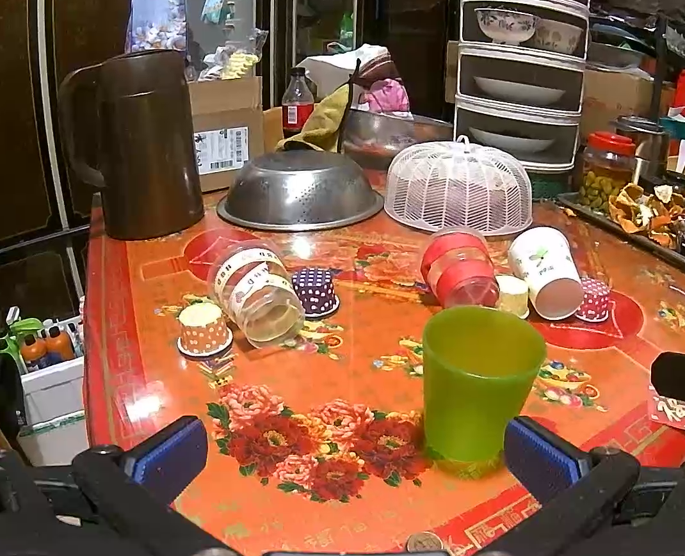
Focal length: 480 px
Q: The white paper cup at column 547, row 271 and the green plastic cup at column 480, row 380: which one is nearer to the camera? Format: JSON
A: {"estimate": "green plastic cup"}
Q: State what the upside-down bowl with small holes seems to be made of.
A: Shiny metal
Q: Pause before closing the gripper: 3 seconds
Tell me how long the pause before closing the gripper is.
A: The pause before closing the gripper is 3 seconds.
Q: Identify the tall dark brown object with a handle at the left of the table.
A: It is a jug.
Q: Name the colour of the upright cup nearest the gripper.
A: Green
